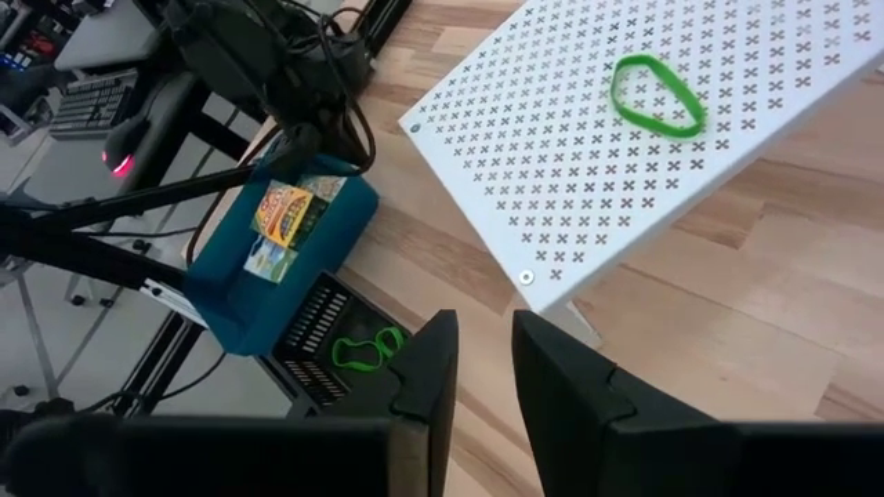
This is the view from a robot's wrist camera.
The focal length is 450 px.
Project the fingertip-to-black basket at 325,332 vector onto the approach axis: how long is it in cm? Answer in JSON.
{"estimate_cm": 34.3}

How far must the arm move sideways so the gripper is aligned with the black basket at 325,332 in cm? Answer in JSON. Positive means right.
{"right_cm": -14.1}

